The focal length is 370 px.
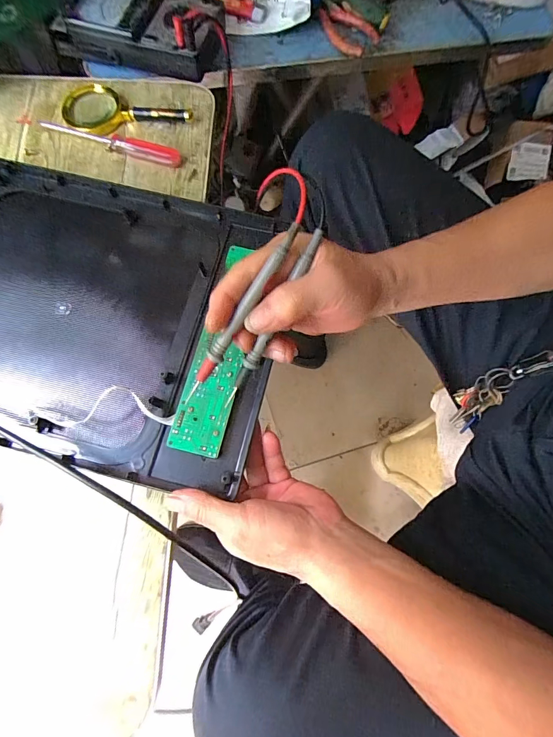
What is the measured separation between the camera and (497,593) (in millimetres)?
349

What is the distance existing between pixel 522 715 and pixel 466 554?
0.518 feet

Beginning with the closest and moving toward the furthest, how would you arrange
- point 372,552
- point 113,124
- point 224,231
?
point 372,552, point 224,231, point 113,124

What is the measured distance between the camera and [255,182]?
858mm

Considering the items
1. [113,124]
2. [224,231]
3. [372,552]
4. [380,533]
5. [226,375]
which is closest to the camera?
[372,552]

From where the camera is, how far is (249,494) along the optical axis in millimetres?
335

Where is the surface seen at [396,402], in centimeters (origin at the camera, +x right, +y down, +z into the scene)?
(27.4, 7.8, 83.5)

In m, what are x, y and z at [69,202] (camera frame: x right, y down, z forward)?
(-0.223, -0.180, 0.396)

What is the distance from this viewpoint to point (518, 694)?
0.22 m

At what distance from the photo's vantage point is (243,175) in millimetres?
831

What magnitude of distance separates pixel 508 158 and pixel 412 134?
0.22 m

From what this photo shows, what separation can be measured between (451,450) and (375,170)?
15.21 inches

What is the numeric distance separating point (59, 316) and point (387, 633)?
393 millimetres

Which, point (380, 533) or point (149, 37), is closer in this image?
point (149, 37)

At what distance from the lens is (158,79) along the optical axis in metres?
0.46

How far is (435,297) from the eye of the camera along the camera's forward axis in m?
0.32

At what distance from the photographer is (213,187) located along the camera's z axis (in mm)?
759

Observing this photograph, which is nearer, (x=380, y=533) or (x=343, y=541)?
(x=343, y=541)

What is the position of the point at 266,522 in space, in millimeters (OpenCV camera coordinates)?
(-7, 115, 273)

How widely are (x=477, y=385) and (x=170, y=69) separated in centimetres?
54.4

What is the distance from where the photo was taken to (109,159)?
42.4 cm

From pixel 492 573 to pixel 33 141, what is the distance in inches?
26.81

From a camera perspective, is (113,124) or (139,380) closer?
(139,380)
